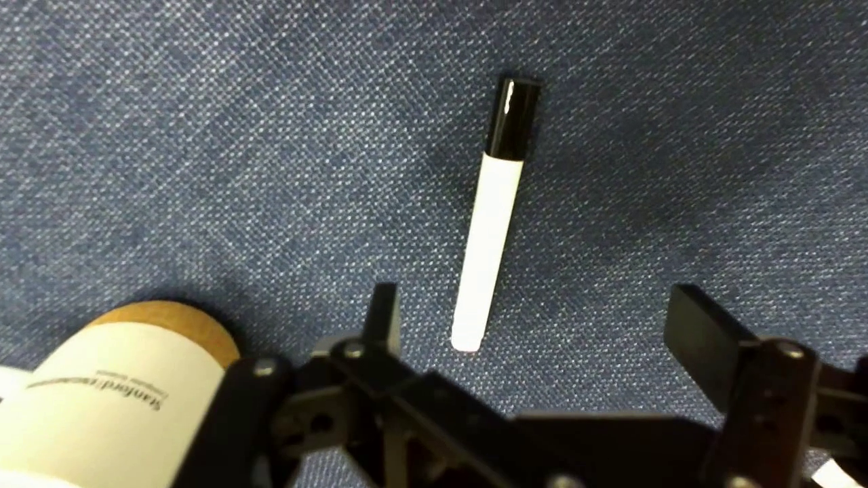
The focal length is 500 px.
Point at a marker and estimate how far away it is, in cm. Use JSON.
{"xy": [504, 153], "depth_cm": 20.5}
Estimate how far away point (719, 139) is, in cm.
23.0
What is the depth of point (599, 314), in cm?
27.0
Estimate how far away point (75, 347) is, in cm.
21.3
